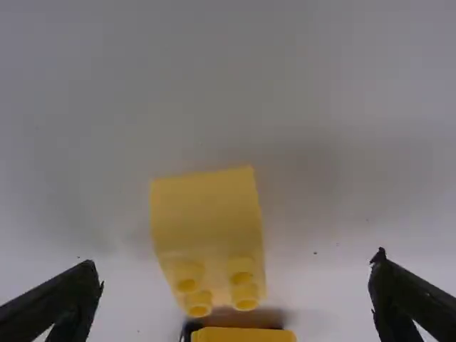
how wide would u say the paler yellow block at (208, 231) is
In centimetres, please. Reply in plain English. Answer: Best guess: 3.2 cm.
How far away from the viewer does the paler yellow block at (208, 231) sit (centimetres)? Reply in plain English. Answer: Maybe 8.1 cm.
